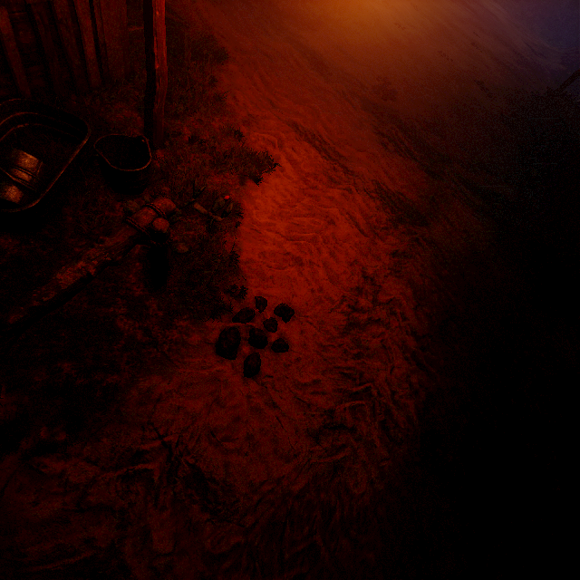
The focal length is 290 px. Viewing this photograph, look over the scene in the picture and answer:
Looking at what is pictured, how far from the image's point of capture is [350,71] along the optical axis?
676 centimetres

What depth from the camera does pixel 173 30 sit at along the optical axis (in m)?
4.35

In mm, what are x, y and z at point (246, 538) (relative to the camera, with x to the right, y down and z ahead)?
(-326, 1846, 2152)

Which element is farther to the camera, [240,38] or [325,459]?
[240,38]

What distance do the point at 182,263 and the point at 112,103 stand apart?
243 centimetres

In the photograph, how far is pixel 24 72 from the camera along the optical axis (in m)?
2.79

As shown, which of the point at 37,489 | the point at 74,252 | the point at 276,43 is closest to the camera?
the point at 37,489

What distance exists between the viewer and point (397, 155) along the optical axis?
5.75 metres

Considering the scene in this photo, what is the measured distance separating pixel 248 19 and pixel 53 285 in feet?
23.1

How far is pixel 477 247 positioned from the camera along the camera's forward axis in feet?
17.3

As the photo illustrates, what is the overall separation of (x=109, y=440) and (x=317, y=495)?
172 centimetres

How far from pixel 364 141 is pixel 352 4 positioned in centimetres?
724

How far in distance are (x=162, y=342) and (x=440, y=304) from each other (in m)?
3.69

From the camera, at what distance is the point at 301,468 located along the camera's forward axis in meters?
2.51

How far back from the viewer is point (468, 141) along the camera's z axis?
7551 mm

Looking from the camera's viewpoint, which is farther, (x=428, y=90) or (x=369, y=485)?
(x=428, y=90)

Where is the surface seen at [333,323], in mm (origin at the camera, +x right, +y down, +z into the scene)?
(508, 383, 3354)

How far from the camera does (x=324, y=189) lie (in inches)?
172

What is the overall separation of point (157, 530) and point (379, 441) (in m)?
2.00

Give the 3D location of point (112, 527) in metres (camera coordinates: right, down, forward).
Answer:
(-1.18, 1.58, 1.93)

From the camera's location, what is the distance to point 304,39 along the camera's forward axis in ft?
21.7

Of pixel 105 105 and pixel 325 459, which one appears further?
pixel 105 105

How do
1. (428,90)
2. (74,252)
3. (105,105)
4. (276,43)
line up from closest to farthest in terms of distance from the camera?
(74,252)
(105,105)
(276,43)
(428,90)
